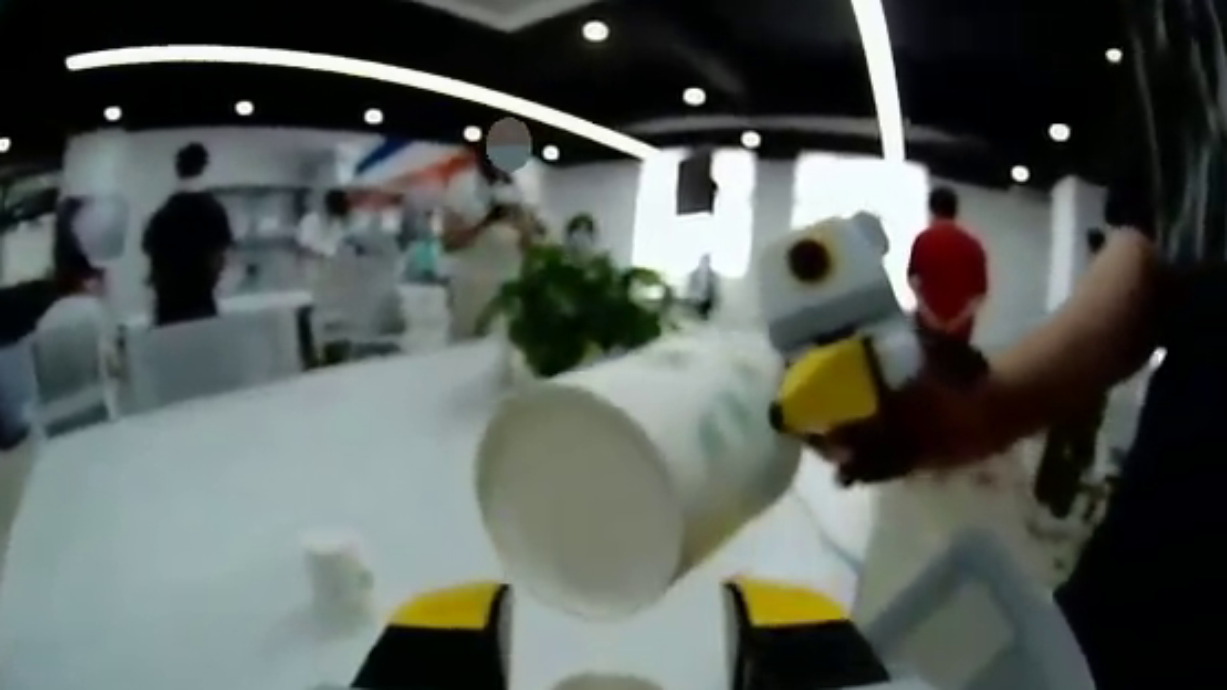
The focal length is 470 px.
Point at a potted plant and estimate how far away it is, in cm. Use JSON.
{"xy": [573, 306], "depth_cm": 79.3}
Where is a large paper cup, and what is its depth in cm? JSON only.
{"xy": [624, 469], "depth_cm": 9.7}
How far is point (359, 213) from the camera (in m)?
4.54
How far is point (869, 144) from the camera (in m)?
4.25
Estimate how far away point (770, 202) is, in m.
5.07
